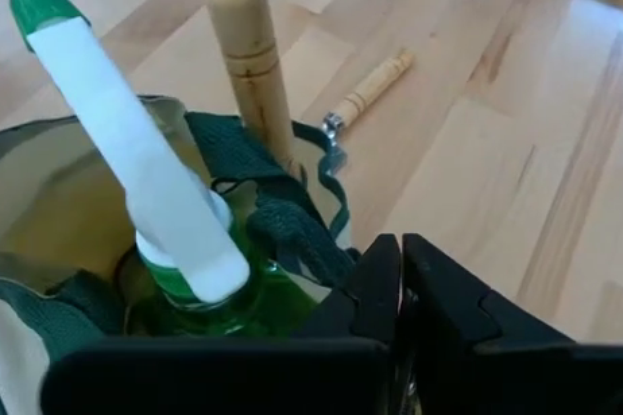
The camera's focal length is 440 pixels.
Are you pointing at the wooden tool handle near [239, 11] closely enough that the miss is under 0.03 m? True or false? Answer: False
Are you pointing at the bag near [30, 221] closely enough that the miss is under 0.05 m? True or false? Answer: False
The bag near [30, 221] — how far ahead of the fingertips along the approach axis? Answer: Looks like 3.4 cm.
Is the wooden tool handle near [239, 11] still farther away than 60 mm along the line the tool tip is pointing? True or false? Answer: False
